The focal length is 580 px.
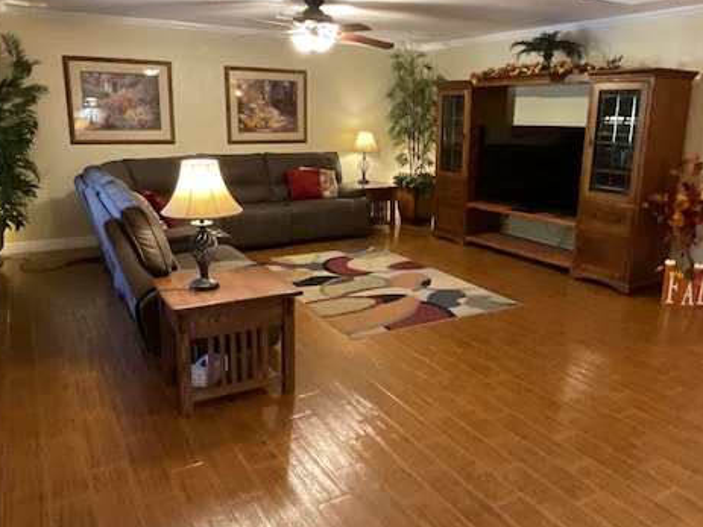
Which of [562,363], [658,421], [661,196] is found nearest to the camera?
[658,421]

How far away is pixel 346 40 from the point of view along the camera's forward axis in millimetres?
4781

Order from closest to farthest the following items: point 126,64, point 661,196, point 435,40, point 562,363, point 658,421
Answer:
point 658,421 → point 562,363 → point 661,196 → point 126,64 → point 435,40

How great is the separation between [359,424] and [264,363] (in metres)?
0.62

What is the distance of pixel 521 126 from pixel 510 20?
101 cm

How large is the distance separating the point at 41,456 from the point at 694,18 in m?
5.31

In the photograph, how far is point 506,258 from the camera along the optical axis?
5740 mm

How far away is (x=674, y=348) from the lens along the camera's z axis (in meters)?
3.59

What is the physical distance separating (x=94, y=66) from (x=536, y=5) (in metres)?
4.24

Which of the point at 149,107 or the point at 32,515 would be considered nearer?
the point at 32,515

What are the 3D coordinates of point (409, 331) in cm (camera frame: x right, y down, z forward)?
(38, 45, 382)

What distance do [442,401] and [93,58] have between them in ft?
16.3

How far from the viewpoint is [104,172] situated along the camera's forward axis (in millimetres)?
5046

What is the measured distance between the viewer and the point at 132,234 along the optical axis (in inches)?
125

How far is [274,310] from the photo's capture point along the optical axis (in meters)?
2.91

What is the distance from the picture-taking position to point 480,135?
6.10 meters

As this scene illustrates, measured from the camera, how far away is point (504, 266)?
5463 millimetres

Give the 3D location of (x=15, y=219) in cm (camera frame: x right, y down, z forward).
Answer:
(-308, -41, 536)

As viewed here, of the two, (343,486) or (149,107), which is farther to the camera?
(149,107)

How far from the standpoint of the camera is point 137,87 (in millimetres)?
6022

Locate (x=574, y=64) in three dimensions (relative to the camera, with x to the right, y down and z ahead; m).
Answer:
(2.14, -1.90, 5.40)

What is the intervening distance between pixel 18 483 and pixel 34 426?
17.9 inches

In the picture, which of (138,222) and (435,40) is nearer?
(138,222)
